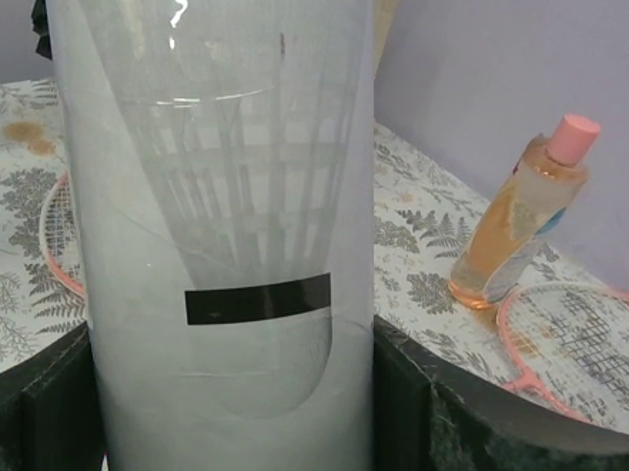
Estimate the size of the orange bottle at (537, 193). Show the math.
Real size ≈ 20.3 cm
Endpoints: (466, 305), (585, 119)
Apparent size = sqrt((585 - 466)^2 + (305 - 119)^2) = 221 px
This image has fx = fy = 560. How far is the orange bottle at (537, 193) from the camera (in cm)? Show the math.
Distance = focal length * real size / apparent size = 560 * 20.3 / 221 = 51.4 cm
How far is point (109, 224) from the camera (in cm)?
9.5
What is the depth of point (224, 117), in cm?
8.7
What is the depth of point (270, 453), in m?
0.100
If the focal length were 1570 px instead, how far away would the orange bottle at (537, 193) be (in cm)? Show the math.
Distance = focal length * real size / apparent size = 1570 * 20.3 / 221 = 144.2 cm
